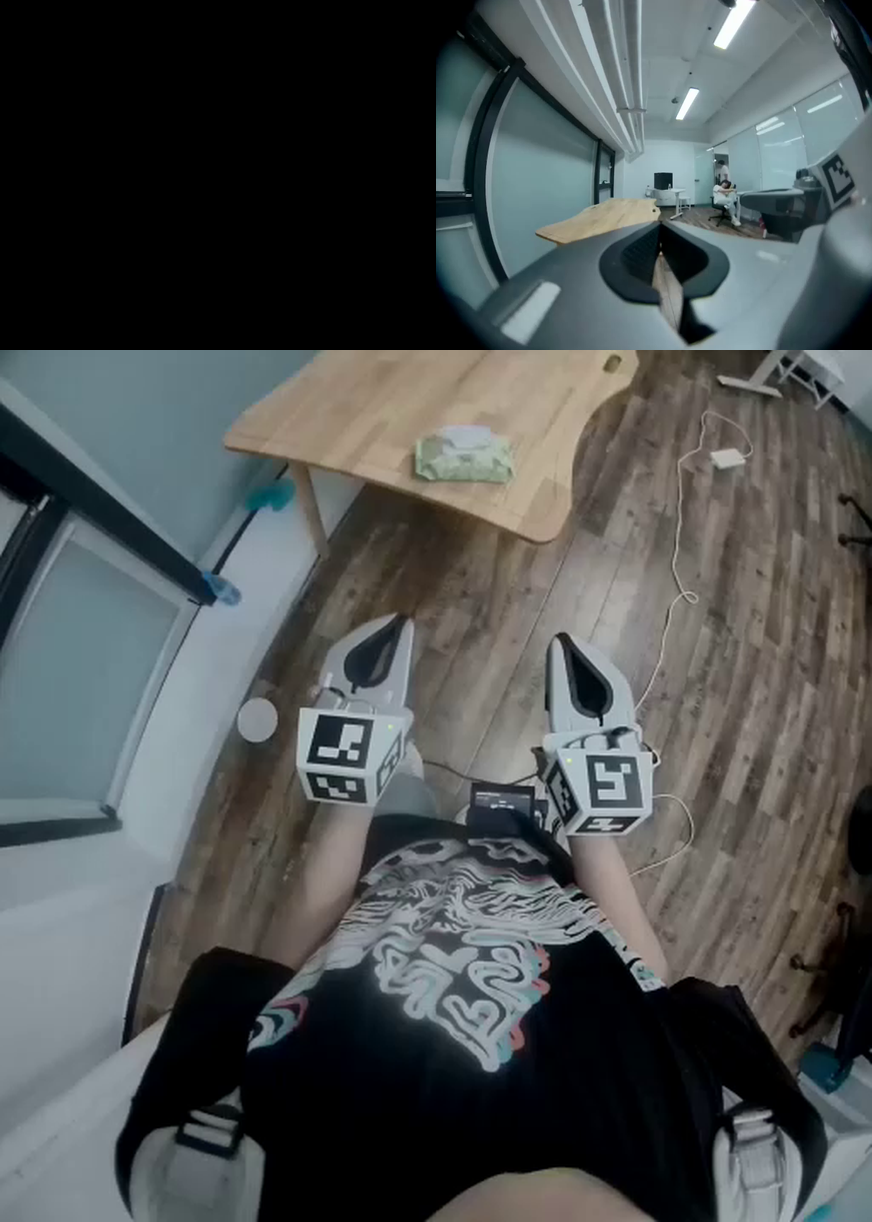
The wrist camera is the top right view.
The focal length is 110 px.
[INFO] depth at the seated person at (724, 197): 2.3 m
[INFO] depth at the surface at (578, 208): 1.4 m
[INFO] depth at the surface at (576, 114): 1.0 m
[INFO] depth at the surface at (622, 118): 1.5 m
